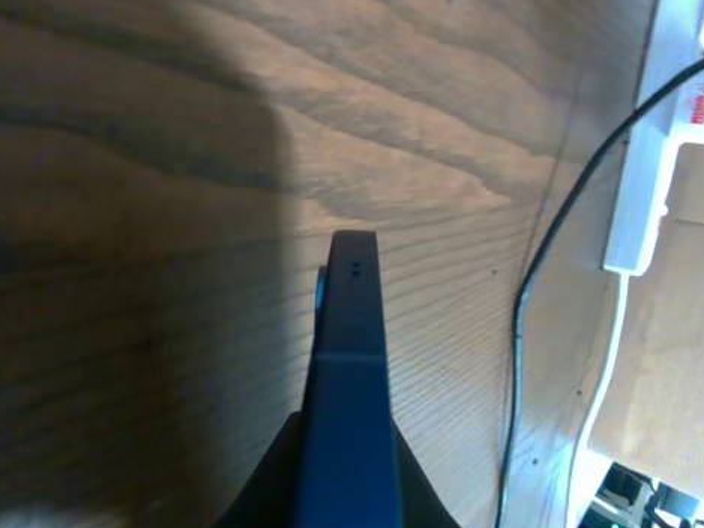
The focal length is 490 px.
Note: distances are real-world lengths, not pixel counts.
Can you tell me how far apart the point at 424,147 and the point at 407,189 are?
0.045 ft

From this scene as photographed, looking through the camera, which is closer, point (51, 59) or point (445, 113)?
point (51, 59)

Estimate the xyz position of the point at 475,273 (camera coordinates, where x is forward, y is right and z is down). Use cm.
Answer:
(19.5, 4.9, 0.4)

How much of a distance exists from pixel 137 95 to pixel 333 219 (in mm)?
56

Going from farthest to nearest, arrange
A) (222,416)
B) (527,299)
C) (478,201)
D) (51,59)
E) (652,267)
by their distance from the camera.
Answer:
(652,267)
(527,299)
(478,201)
(222,416)
(51,59)

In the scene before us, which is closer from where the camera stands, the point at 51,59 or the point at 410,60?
the point at 51,59

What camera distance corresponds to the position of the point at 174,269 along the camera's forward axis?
0.293 feet

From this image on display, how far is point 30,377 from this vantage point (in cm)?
7.4

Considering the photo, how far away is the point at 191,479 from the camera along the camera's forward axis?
0.339ft

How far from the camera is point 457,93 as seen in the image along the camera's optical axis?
154mm

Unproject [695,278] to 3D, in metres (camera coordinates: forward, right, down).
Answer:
(0.694, 0.489, 0.020)

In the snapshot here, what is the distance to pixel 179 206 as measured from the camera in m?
0.088

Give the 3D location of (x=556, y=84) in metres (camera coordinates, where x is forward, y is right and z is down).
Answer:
(0.221, 0.092, -0.081)

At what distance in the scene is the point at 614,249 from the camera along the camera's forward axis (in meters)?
0.366

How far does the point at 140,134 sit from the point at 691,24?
0.375m

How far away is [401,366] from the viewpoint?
0.541ft

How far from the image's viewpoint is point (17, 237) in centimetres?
6.8

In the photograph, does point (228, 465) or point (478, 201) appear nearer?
point (228, 465)

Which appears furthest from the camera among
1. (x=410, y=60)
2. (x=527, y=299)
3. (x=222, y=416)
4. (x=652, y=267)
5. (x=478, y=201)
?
(x=652, y=267)

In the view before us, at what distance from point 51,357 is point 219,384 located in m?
0.036

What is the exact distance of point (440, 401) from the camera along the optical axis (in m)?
0.198

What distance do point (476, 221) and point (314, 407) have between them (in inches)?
5.40

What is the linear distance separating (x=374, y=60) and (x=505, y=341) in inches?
6.59
